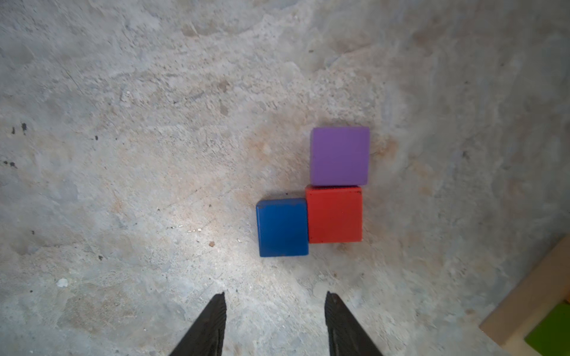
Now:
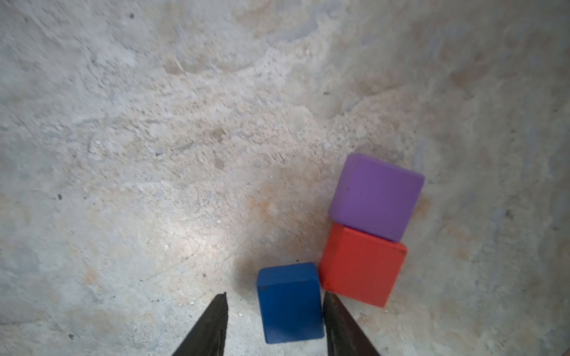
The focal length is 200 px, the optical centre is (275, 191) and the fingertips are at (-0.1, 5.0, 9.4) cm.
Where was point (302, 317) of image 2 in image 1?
[291, 240]
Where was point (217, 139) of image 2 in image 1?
[222, 90]
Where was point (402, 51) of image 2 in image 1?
[372, 15]
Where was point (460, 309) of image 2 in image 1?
[425, 239]
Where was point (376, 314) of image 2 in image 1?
[353, 243]
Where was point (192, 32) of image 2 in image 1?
[205, 2]
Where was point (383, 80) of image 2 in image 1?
[357, 40]
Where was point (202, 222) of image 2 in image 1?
[209, 160]
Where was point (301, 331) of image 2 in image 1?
[288, 247]
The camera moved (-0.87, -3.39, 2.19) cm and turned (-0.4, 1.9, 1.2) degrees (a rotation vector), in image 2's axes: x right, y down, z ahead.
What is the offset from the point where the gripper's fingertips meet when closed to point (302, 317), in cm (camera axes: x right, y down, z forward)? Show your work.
Match in image 1: (291, 240)
Lens distortion: small
Without the rotation = (291, 240) rotated by (0.4, -1.9, -1.2) degrees = (285, 238)
Parallax in y = 238 - 317 = -79 px
Pixels from centre = 238 - 191 = 47 px
Depth = (focal length * move down - pixels from centre * move ahead) / parallax = (200 * (-3.39) - 47 * 2.19) / (-79) = (-678 - 102.93) / (-79) = -780.93 / (-79) = 9.9 cm
Right of the camera ≈ 1.4 cm
Down from the camera ≈ 5.8 cm
Offset = (right, down, depth) - fingertips = (1.4, 5.8, 9.9) - (-0.1, 5.0, 9.4) = (1.5, 0.8, 0.5) cm
Between the fingers? yes
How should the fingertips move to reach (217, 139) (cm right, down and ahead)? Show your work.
Match in image 1: (222, 90)
Lens distortion: small, but non-square pixels can throw off triangulation
Depth ≈ 9.8 cm
Right of the camera ≈ -2.9 cm
Down from the camera ≈ -2.4 cm
Offset = (right, down, depth) - fingertips = (-2.9, -2.4, 9.8) - (-0.1, 5.0, 9.4) = (-2.8, -7.4, 0.4) cm
Between the fingers? no
